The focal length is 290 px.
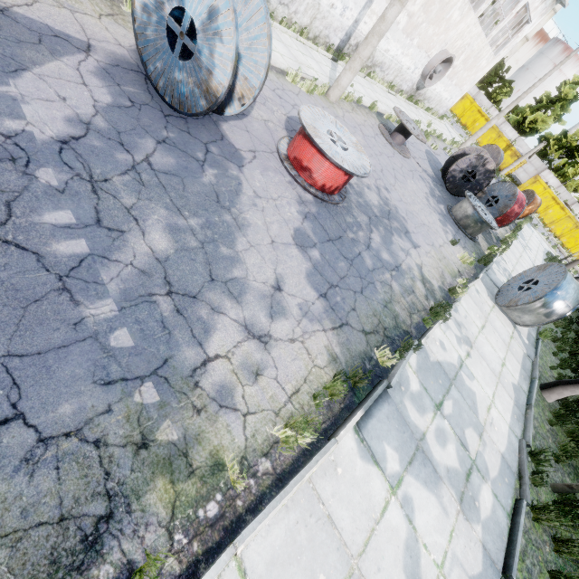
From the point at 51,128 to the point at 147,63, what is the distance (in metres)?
2.30

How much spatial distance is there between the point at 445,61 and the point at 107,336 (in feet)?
88.5

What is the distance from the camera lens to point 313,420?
10.8 ft

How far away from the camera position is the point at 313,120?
20.2 feet

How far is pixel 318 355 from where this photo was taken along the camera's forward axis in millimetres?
4172

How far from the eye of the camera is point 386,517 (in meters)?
3.51

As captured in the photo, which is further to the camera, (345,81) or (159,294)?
(345,81)

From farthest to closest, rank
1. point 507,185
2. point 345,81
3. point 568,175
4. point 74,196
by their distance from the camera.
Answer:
point 568,175
point 507,185
point 345,81
point 74,196

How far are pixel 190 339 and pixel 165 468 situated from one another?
1.21 meters

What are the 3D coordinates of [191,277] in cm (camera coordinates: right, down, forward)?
(-122, -15, 361)

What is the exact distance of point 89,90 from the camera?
417cm

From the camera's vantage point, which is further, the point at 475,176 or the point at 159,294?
the point at 475,176

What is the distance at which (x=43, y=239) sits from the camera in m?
2.87

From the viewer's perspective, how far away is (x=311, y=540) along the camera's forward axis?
2.90 meters

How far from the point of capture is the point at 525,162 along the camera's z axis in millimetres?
37156

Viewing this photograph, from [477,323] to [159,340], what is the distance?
8400 mm

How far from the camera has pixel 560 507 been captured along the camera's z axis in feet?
17.5

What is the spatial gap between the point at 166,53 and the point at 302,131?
273 cm

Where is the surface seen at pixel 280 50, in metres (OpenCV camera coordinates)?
(-0.30, -8.44, 10.21)

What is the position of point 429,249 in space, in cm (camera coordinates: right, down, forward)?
(428, -123, 888)

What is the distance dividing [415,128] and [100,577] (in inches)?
622

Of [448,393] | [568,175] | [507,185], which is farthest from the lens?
[568,175]

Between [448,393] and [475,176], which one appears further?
[475,176]
